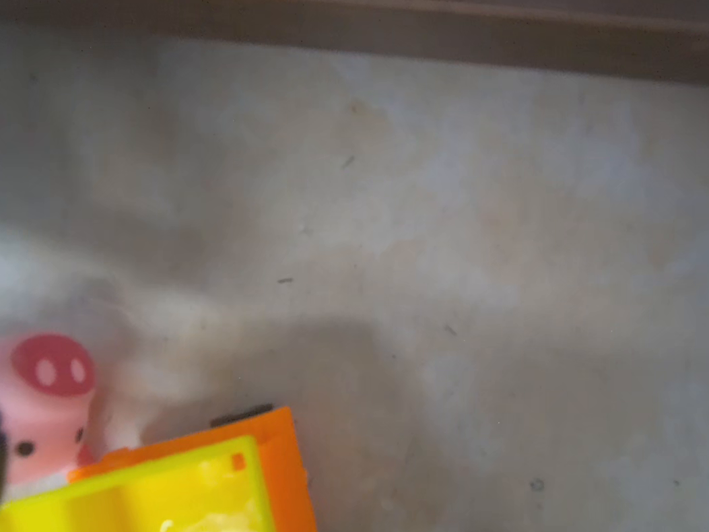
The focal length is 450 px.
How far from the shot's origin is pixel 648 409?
0.269 feet

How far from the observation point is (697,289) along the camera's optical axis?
82 millimetres

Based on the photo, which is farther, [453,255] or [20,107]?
[20,107]

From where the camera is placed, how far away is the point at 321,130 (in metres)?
0.102

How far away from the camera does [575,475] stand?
0.084 metres

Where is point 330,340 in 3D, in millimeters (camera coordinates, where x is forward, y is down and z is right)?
(98, 15, -5)

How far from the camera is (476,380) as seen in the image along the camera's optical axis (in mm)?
90

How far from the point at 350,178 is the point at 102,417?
0.076 metres

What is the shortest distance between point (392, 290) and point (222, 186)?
43 millimetres

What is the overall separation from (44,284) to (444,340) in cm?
9.3

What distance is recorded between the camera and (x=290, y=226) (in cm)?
10.2

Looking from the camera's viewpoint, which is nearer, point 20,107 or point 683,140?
point 683,140

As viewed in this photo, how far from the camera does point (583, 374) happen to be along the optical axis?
8.5 cm

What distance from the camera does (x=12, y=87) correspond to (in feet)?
0.390

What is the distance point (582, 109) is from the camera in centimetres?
9.0

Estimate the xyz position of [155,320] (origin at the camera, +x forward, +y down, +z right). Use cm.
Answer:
(10.7, 1.2, -4.4)

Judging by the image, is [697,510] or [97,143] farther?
[97,143]

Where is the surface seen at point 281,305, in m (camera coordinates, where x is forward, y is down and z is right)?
(0.101, 0.009, -0.015)

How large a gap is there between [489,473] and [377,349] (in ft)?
0.110

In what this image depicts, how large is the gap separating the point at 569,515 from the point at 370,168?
7.9 centimetres
